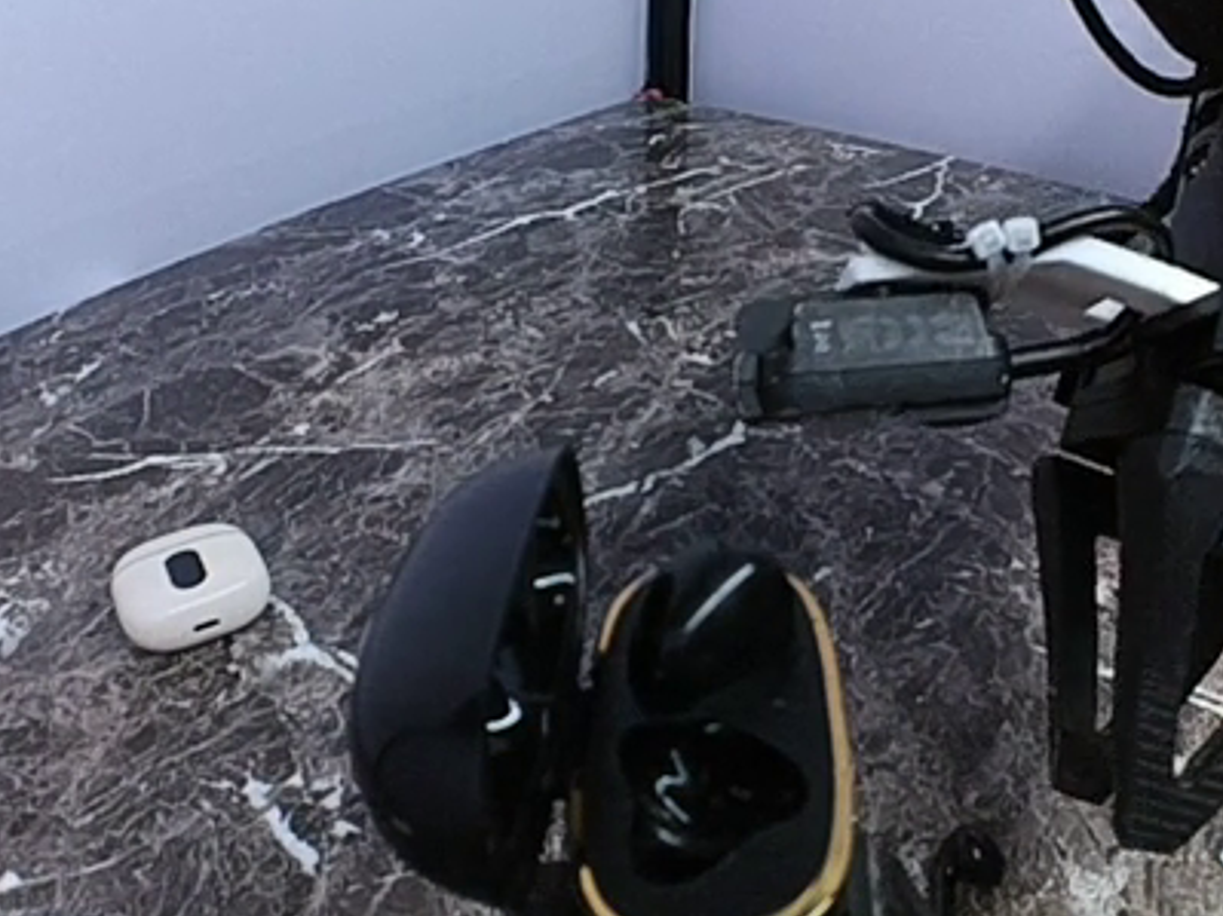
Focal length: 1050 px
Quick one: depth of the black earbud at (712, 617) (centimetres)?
9.2
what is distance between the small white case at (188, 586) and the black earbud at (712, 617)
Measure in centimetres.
26.8
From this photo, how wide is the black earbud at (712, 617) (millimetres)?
16
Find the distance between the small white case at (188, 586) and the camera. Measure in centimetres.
30.0
